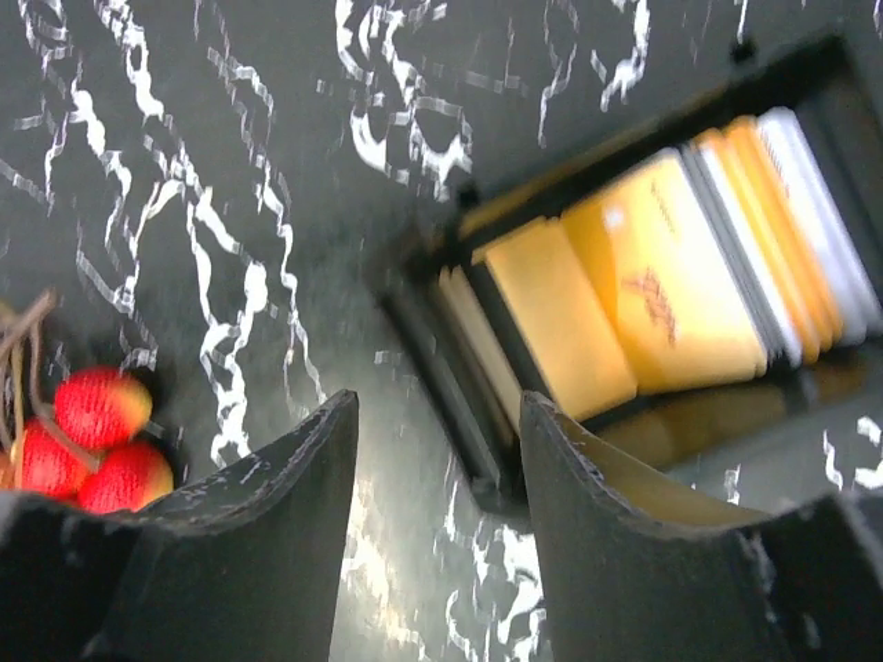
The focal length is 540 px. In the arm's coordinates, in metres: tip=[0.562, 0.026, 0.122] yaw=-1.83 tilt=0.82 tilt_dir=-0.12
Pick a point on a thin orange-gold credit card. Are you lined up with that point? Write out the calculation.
Thin orange-gold credit card: at (642, 237)
Going straight down, the gripper lands at: (464, 377)
Offset right in the picture ≈ 0.069 m
Offset up in the picture ≈ 0.053 m
Picture right, in the arm's axes = (cos(yaw), sin(yaw)) = (cos(-1.83), sin(-1.83)) = (-0.256, -0.967)
Picture up, in the arm's axes = (-sin(yaw), cos(yaw)) = (0.967, -0.256)
Move = offset right × picture right + offset up × picture up = 0.069 × (-0.256, -0.967) + 0.053 × (0.967, -0.256) = (0.034, -0.080) m
New position = tip + move = (0.562, 0.026) + (0.034, -0.080) = (0.596, -0.054) m
Length of the move = √(0.034² + (-0.080)²) = 0.087 m
Lined up (within 0.02 m)? 0.087 ≥ 0.02, so no
